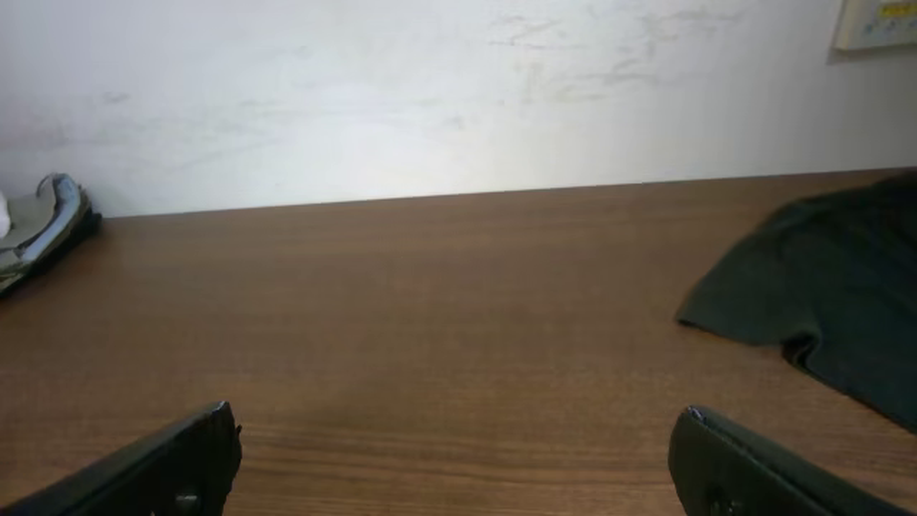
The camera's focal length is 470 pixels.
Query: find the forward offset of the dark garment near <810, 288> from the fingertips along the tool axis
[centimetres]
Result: ~25.9cm
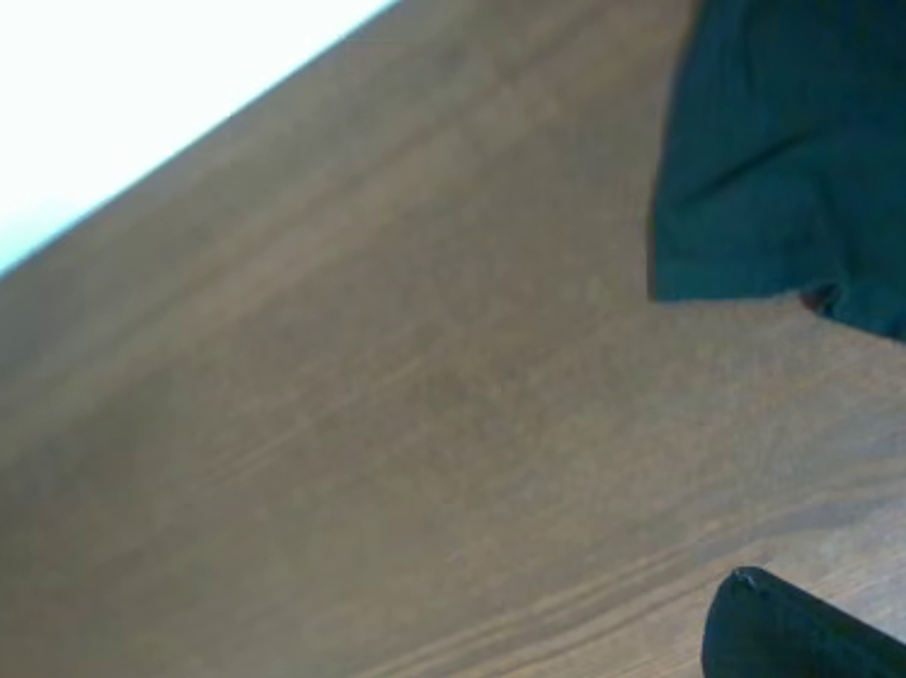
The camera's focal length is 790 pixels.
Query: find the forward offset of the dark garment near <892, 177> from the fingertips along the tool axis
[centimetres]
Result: ~32.4cm
